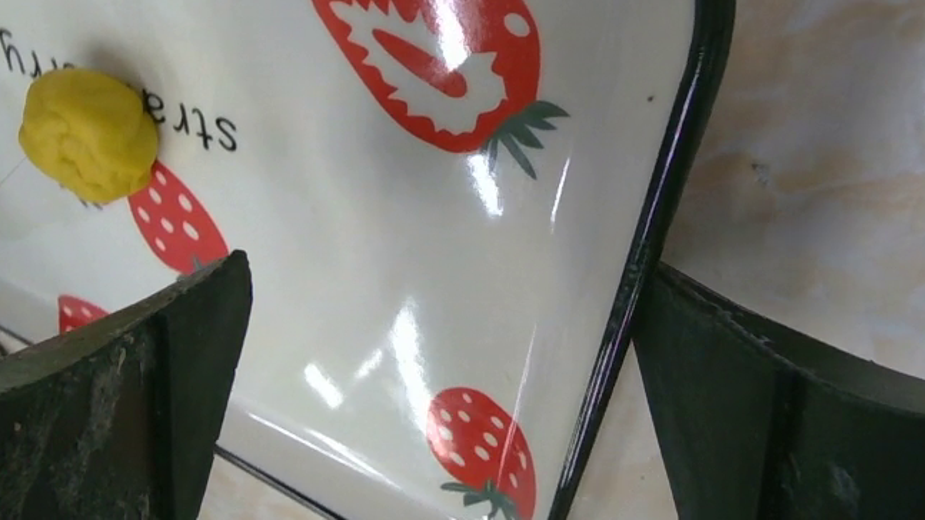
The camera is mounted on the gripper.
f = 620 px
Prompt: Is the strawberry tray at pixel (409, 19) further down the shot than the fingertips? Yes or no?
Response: no

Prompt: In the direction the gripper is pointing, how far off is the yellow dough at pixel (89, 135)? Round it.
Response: around 5 centimetres

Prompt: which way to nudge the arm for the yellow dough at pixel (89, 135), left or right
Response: left

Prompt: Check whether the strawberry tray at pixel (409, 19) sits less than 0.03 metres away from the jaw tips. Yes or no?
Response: no

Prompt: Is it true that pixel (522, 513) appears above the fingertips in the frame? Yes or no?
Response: no

